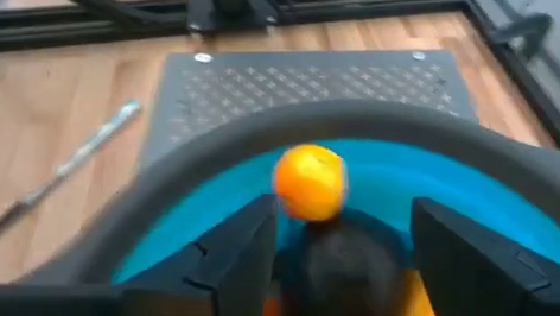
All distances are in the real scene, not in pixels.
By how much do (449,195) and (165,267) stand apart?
13.3 cm

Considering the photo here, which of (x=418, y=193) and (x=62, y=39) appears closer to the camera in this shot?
(x=418, y=193)

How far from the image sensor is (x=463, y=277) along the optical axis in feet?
0.241

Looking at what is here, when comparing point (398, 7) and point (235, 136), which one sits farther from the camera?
point (398, 7)

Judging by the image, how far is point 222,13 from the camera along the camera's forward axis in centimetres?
55.9

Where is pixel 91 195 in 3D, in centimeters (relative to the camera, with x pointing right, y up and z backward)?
(-19.6, -3.9, -42.3)

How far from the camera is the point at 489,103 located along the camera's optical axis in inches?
18.47

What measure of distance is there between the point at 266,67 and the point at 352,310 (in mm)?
207

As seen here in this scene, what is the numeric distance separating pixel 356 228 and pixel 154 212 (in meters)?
0.074

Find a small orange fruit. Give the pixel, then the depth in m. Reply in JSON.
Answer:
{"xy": [309, 179], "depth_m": 0.140}

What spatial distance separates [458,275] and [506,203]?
9.7cm

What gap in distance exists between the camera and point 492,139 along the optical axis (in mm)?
154

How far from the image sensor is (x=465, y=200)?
0.160m

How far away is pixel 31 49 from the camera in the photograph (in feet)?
1.880

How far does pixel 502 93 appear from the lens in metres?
0.478

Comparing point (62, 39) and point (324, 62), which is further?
point (62, 39)

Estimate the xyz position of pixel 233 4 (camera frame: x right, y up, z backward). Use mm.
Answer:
(-65, 217, -543)

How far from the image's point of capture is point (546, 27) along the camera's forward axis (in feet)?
1.658
